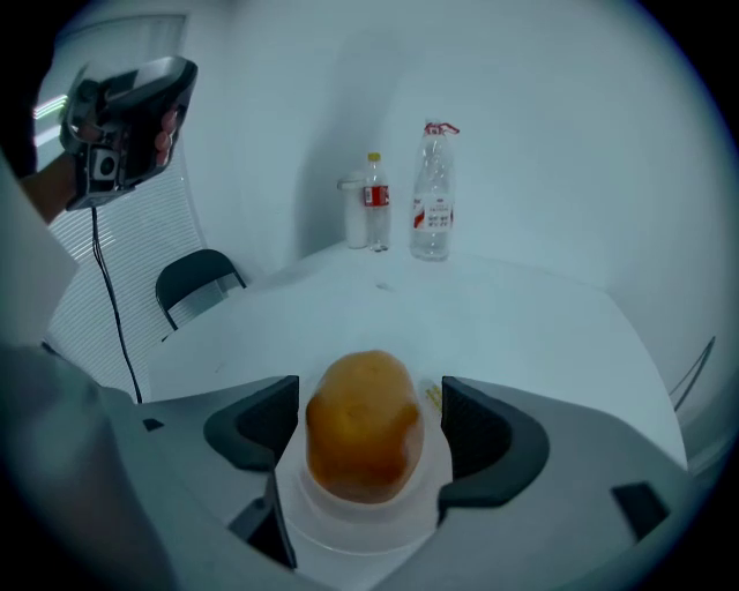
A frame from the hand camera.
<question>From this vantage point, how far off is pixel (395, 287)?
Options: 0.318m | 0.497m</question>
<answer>0.318m</answer>
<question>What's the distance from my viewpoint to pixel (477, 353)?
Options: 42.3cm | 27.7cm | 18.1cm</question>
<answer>18.1cm</answer>
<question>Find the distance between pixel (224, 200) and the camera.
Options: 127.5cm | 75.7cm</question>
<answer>75.7cm</answer>
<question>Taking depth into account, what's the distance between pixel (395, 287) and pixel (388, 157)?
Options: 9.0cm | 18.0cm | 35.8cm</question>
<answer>35.8cm</answer>
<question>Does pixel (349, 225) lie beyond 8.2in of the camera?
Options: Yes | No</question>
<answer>Yes</answer>
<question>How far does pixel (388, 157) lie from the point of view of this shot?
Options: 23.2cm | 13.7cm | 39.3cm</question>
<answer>39.3cm</answer>
